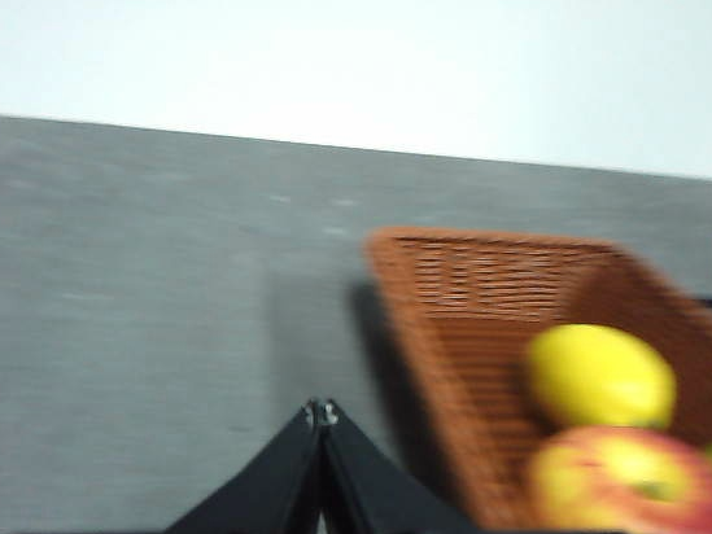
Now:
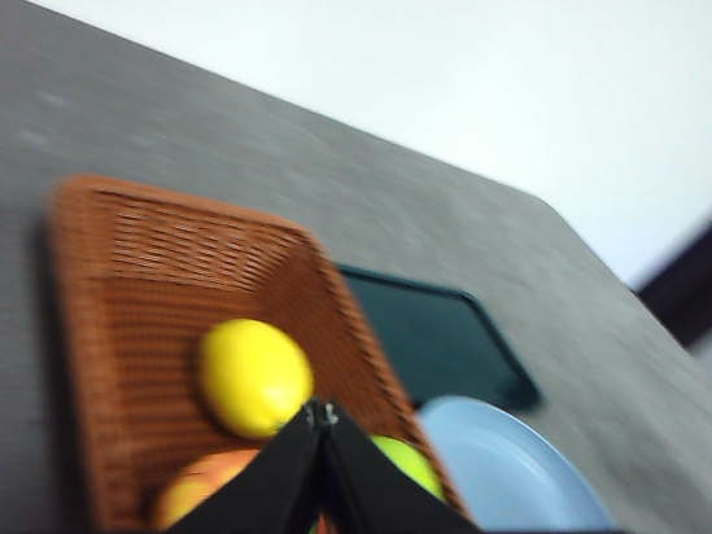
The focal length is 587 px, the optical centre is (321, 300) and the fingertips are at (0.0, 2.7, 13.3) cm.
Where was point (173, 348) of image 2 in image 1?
[495, 372]
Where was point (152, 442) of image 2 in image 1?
[504, 455]
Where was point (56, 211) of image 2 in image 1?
[367, 262]
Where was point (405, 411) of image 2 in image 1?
out of view
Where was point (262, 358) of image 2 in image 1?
[604, 355]
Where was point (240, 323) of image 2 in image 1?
[569, 327]
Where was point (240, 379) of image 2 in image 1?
[583, 379]
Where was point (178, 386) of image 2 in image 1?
[510, 406]
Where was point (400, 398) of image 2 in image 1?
out of view
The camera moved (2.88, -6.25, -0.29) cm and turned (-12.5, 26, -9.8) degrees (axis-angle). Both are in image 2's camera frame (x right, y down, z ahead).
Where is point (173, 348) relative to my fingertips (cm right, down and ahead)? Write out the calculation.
Match in image 1: (495, 372)
Lens distortion: small
Without the rotation = (495, 372) rotated by (12.5, -26, 9.8) degrees = (220, 247)
Disparity in y = 247 - 348 = -101 px
Pixels from centre = 247 - 300 = -53 px
Depth = (focal length * move down - pixels from centre * move ahead) / disparity = (587 * (-6.25) - (-53) * (-0.29)) / (-101) = (-3668.75 - 15.37) / (-101) = -3684.12 / (-101) = 36.5 cm
Right of the camera = (x - centre x) * depth / focal length = (173 - 321) * 36.5 / 587 = -9.2 cm
Down from the camera = (y - centre y) * depth / focal length = (348 - 300) * 36.5 / 587 = 3.0 cm
Offset = (right, down, depth) - fingertips = (-9.2, 3.0, 36.5) - (0.0, 2.7, 13.3) = (-9.2, 0.3, 23.2) cm
Between the fingers? no
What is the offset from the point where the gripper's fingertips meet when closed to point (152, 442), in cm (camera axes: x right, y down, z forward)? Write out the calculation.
Match in image 1: (504, 455)
Lens distortion: small
Without the rotation = (504, 455) rotated by (12.5, -26, 9.8) degrees = (214, 324)
Disparity in y = 324 - 442 = -118 px
Pixels from centre = 324 - 300 = 24 px
Depth = (focal length * move down - pixels from centre * move ahead) / disparity = (587 * (-6.25) - 24 * (-0.29)) / (-118) = (-3668.75 - (-6.96)) / (-118) = -3661.79 / (-118) = 31.0 cm
Right of the camera = (x - centre x) * depth / focal length = (152 - 321) * 31.0 / 587 = -8.9 cm
Down from the camera = (y - centre y) * depth / focal length = (442 - 300) * 31.0 / 587 = 7.5 cm
Offset = (right, down, depth) - fingertips = (-8.9, 7.5, 31.0) - (0.0, 2.7, 13.3) = (-8.9, 4.8, 17.7) cm
Between the fingers? no
